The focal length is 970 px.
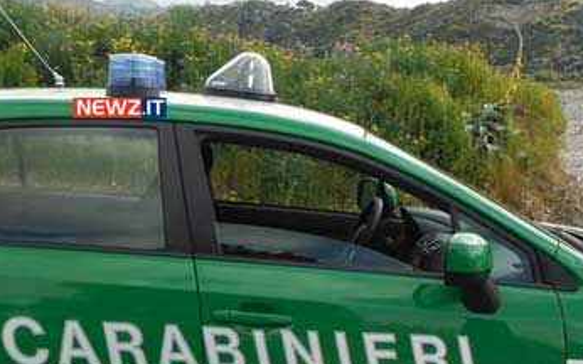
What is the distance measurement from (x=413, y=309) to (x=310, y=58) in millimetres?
8697

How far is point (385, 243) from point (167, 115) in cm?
95

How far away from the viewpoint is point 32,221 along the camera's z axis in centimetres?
333

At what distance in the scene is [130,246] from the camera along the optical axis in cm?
327

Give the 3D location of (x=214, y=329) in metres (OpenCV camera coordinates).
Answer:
(-0.24, 0.47, 3.17)

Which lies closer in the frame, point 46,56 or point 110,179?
point 110,179

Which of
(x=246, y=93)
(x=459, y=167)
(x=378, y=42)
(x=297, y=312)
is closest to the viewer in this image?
(x=297, y=312)

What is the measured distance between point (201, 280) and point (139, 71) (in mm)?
815

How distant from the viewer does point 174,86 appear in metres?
11.0

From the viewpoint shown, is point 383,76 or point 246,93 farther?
point 383,76

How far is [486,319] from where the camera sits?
320 centimetres

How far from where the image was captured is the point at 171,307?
125 inches

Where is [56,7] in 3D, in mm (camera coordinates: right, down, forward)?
(-2975, -2232, 12761)

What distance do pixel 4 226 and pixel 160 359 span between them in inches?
26.9

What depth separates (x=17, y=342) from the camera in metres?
3.16

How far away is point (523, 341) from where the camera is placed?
3197mm

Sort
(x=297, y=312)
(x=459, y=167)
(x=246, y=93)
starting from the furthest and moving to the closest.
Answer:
(x=459, y=167), (x=246, y=93), (x=297, y=312)

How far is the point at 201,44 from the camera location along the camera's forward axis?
11038 mm

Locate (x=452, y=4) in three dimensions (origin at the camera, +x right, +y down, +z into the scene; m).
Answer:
(12.91, -14.29, 76.97)

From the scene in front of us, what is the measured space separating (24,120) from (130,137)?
0.35 meters

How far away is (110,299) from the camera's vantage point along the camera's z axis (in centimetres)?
316

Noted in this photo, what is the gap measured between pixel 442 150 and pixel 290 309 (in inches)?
290

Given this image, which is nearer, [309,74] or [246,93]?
[246,93]
